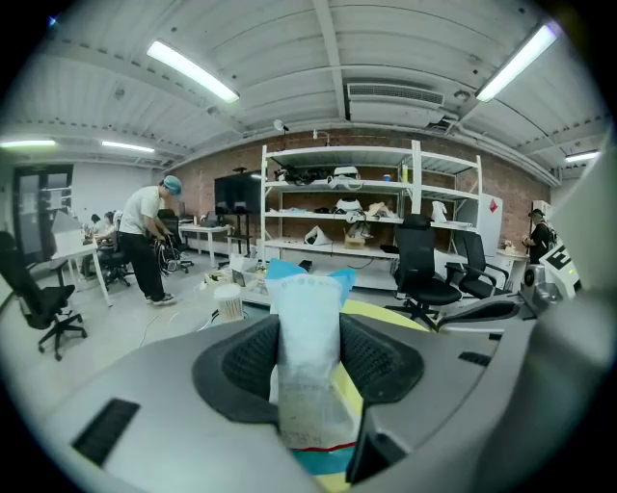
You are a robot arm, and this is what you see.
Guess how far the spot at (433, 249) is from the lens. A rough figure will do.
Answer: around 1.4 m
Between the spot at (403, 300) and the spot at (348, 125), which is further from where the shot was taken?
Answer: the spot at (348, 125)
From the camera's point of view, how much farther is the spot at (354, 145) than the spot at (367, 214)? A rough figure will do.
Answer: around 0.4 m
